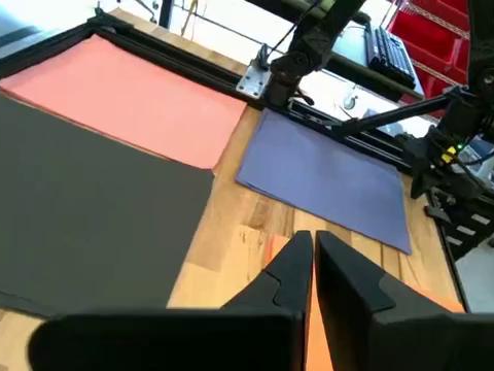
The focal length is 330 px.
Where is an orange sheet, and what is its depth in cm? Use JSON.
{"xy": [97, 86], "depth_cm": 52.4}
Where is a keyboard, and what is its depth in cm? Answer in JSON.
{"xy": [389, 61], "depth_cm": 101.0}
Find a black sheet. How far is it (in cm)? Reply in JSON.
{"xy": [78, 209], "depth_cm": 36.6}
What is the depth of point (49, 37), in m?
0.54
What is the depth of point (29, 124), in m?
0.42
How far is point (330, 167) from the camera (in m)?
0.63
